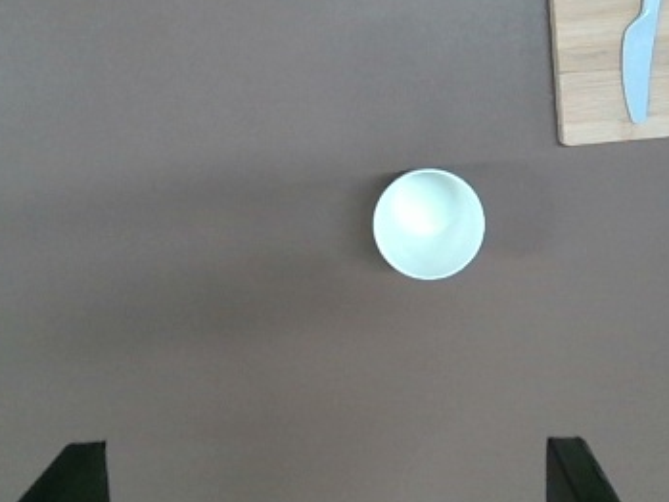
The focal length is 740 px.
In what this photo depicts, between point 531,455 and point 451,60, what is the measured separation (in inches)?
13.12

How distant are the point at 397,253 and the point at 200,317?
18.0 cm

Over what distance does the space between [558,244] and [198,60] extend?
1.045 ft

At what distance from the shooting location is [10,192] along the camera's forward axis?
61.0 cm

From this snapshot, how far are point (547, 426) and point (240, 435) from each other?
0.256 meters

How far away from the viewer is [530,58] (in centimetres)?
55.1

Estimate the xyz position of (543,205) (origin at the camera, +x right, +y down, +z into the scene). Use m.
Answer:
(0.166, -0.036, 0.578)

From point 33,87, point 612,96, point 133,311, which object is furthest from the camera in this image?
point 133,311

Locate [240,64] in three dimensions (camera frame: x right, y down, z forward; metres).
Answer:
(-0.073, -0.145, 0.570)

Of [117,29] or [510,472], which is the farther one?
[510,472]

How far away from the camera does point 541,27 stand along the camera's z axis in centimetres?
54.5

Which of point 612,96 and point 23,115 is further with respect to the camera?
point 23,115

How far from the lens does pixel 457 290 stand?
600 mm

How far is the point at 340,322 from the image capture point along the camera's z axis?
614mm

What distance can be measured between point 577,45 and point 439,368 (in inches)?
11.02

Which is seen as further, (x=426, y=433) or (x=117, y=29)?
(x=426, y=433)

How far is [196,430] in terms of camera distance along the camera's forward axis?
64.6 cm

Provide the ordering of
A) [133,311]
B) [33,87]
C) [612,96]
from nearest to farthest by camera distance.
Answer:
[612,96], [33,87], [133,311]

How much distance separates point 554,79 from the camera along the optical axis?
1.790ft

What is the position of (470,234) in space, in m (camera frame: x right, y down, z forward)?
(0.098, -0.012, 0.530)

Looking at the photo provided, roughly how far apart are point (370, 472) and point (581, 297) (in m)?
0.229

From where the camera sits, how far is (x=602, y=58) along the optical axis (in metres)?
0.533

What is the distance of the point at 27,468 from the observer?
66.6 centimetres
